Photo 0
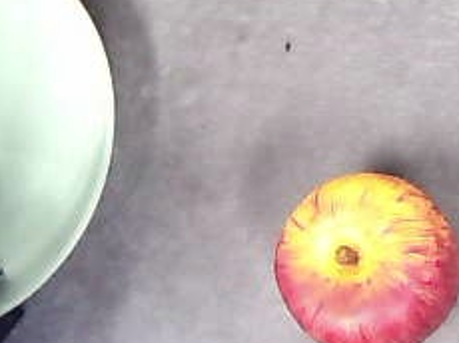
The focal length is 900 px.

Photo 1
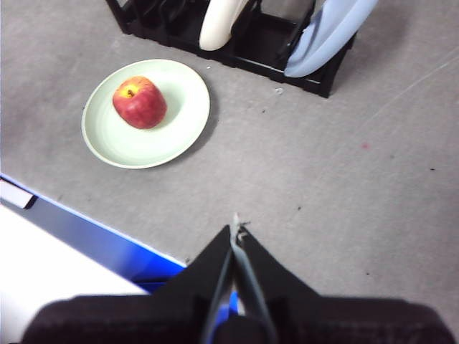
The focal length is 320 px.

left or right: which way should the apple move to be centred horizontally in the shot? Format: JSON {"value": "right"}
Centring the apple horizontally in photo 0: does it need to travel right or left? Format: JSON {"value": "left"}
